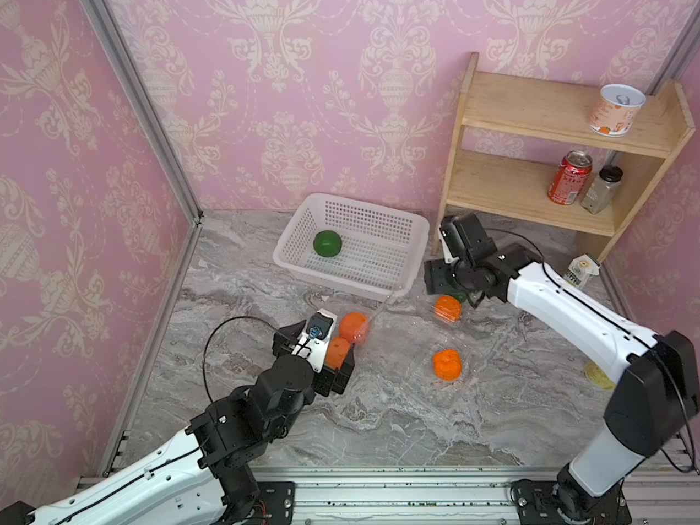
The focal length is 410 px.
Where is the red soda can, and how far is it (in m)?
(568, 180), 0.885 m
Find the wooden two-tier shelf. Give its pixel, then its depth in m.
(558, 114), 0.802 m
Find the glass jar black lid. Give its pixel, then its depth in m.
(598, 200), 0.898 m
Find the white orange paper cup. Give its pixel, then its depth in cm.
(615, 114), 72.4 cm
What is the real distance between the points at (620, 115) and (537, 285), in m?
0.395
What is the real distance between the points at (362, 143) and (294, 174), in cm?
22.2
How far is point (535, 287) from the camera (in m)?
0.555
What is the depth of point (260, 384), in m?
0.526
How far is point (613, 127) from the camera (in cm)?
74.6
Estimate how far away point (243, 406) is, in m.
0.577
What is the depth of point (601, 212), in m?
0.929
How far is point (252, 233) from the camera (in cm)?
118.4
